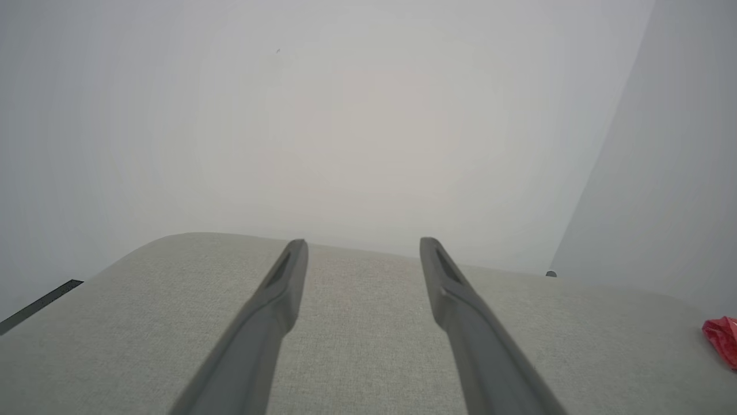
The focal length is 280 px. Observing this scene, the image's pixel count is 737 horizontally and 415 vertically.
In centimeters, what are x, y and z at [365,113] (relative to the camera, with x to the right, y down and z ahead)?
(-0.3, -18.5, 60.6)

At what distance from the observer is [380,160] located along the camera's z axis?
643mm

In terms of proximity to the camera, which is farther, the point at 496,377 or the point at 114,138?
the point at 114,138

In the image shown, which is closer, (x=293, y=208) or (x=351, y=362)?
(x=351, y=362)

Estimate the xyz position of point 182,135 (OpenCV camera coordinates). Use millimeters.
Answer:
(-415, -143, 627)

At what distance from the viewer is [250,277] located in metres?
0.387

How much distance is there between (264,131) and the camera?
2.030 feet

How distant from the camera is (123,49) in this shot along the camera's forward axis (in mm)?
560

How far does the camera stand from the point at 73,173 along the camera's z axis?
0.671 meters

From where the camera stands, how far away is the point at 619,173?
2.230 feet

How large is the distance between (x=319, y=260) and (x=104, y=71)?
0.625 m

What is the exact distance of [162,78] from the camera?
0.582m

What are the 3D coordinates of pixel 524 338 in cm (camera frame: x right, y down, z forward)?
(19.0, 16.7, 33.5)

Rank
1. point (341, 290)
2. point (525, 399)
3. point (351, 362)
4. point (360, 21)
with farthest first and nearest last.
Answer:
1. point (360, 21)
2. point (341, 290)
3. point (351, 362)
4. point (525, 399)

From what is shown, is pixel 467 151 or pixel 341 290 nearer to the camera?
pixel 341 290

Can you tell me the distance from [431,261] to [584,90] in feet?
2.374

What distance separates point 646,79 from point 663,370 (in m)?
0.601

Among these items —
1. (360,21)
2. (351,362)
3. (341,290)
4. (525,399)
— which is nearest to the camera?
(525,399)

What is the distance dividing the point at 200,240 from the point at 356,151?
353 mm

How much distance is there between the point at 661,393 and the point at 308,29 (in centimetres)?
74.6

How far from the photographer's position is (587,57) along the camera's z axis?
57.1 centimetres

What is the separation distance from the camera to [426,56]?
56.7cm

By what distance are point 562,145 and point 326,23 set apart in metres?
0.577
